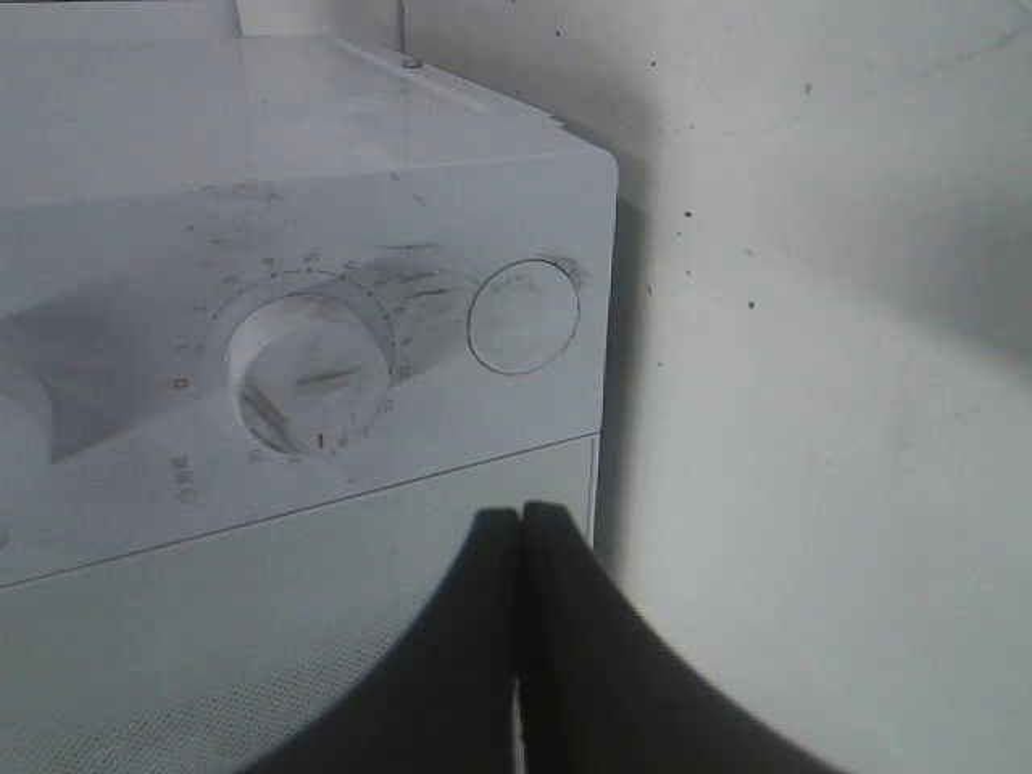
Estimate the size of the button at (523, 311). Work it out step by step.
Actual span ≈ 3.4 cm
Endpoints: (523, 260), (523, 373)
Span in the image = 373 − 260 = 113 px
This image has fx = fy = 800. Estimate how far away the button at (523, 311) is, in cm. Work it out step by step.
Depth = focal length × actual span ÷ span in the image = 800 × 3.4 ÷ 113 = 24.1 cm
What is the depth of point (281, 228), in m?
0.19
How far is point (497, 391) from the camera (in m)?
0.24
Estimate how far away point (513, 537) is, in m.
0.10
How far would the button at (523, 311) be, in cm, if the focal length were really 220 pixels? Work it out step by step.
Depth = focal length × actual span ÷ span in the image = 220 × 3.4 ÷ 113 = 6.6 cm
